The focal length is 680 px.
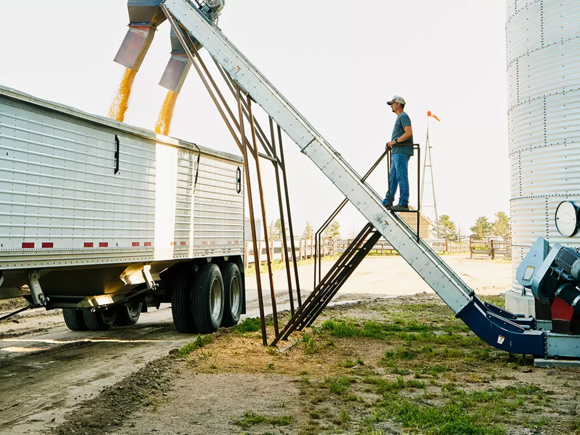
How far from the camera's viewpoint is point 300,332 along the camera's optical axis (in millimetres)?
10208

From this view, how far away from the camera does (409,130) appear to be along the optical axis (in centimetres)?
927

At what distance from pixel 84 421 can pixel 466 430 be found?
2965 millimetres

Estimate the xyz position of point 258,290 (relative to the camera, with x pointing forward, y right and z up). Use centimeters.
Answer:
(822, -38, -88)

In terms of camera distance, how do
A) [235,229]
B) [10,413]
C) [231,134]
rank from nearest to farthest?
[10,413] < [231,134] < [235,229]

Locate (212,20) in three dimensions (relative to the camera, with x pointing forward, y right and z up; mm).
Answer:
(10468, -1201, 3036)

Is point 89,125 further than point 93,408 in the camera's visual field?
Yes

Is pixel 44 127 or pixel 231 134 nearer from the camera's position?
pixel 44 127

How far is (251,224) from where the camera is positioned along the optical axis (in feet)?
28.3

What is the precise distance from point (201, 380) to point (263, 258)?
2404cm

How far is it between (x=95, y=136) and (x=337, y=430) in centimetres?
461

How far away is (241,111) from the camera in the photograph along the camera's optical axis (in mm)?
8799

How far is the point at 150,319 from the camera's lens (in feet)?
42.6

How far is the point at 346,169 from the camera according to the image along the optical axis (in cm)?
878

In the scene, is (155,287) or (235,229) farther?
(235,229)

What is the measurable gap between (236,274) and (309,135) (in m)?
4.24

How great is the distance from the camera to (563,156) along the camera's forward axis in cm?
1239

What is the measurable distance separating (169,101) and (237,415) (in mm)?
7381

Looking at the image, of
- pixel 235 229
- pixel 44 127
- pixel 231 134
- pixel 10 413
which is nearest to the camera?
pixel 10 413

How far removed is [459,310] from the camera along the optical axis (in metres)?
7.98

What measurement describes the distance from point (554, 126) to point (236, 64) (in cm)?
653

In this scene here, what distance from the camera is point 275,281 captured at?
23.9 meters

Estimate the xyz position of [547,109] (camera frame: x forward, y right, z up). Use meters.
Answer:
(12.78, 4.70, 1.98)
